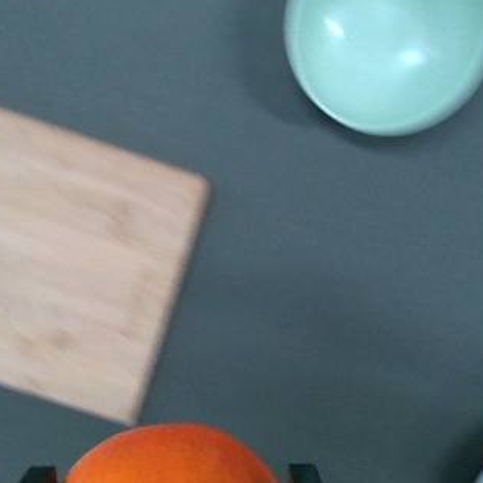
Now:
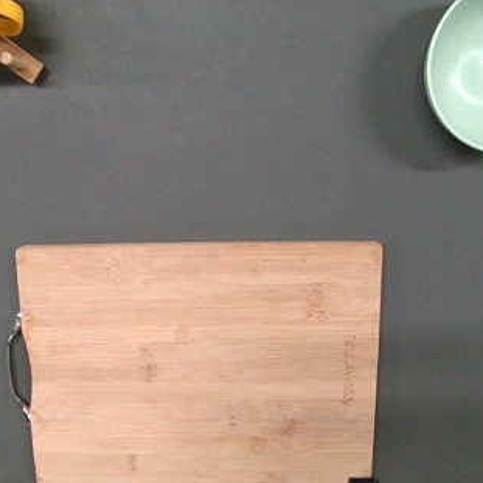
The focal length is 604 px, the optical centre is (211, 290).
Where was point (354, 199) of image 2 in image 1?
[194, 123]
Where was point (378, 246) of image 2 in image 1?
[202, 181]
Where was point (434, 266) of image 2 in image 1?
[257, 224]
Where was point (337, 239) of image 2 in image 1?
[164, 161]
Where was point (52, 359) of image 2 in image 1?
out of view
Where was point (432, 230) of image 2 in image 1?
[266, 185]
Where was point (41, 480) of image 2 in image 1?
out of view
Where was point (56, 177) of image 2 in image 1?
out of view
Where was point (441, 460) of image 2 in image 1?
[208, 421]
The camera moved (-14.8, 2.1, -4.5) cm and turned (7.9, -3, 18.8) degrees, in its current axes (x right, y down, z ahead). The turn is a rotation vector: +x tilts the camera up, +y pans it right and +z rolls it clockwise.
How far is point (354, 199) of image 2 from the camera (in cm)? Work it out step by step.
In image 1: (194, 123)
Lens distortion: small
Corrected for the turn = (194, 123) rotated by (-7.9, 3, -18.8) degrees = (187, 217)
Parallax in x = 187 - 354 = -167 px
Pixels from centre = 187 - 211 = -24 px
Depth = (focal length * move right - pixels from centre * move ahead) / parallax = (604 * (-14.8) - (-24) * (-4.5)) / (-167) = (-8939.2 - 108) / (-167) = -9047.2 / (-167) = 54.2 cm
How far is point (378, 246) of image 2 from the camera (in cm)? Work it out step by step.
In image 1: (202, 181)
Lens distortion: small
Corrected for the turn = (202, 181) rotated by (-7.9, 3, -18.8) degrees = (212, 267)
Parallax in x = 212 - 378 = -166 px
Pixels from centre = 212 - 211 = 1 px
Depth = (focal length * move right - pixels from centre * move ahead) / parallax = (604 * (-14.8) - 1 * (-4.5)) / (-166) = (-8939.2 - (-4.5)) / (-166) = -8934.7 / (-166) = 53.8 cm
